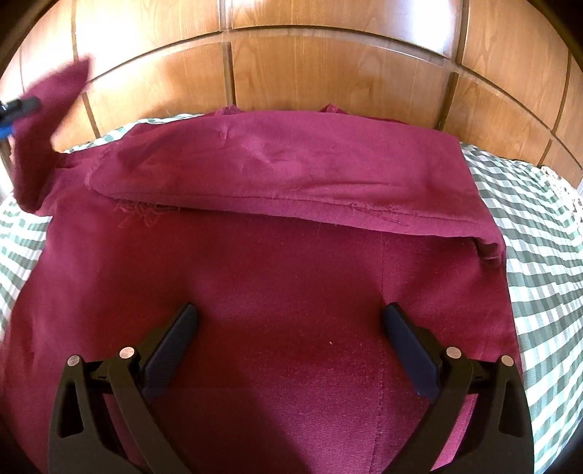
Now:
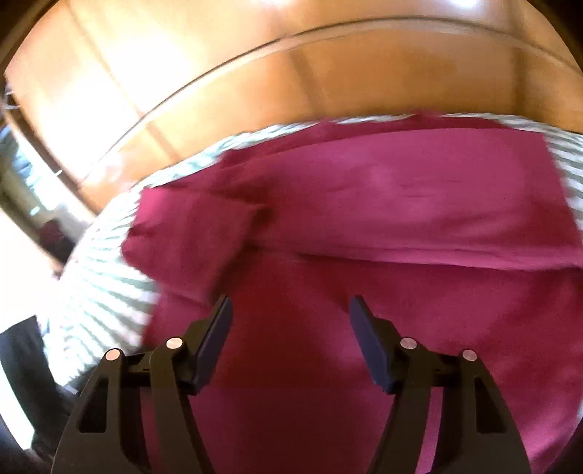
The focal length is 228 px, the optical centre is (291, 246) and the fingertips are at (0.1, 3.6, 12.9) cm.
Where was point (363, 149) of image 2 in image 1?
[247, 119]
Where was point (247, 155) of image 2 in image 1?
[151, 128]
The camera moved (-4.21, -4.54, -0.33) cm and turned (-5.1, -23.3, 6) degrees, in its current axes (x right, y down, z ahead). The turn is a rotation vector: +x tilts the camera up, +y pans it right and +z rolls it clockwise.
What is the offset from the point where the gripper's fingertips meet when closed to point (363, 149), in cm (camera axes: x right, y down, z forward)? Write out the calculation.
In image 1: (247, 119)
Lens distortion: too large to triangulate
Estimated depth ≈ 18.1 cm
Right of the camera ≈ 6.4 cm
Down from the camera ≈ -8.6 cm
Offset = (right, down, depth) - fingertips = (6.4, -8.6, 18.1) - (0.1, 3.6, 12.9) = (6.3, -12.2, 5.2) cm
Would the fingertips close on that exact spot? no
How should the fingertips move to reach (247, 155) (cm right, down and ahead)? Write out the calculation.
In image 1: (151, 128)
Lens distortion: too large to triangulate
Estimated depth ≈ 29.6 cm
Right of the camera ≈ -6.1 cm
Down from the camera ≈ -12.8 cm
Offset = (right, down, depth) - fingertips = (-6.1, -12.8, 29.6) - (0.1, 3.6, 12.9) = (-6.2, -16.4, 16.7) cm
Would the fingertips close on that exact spot? no
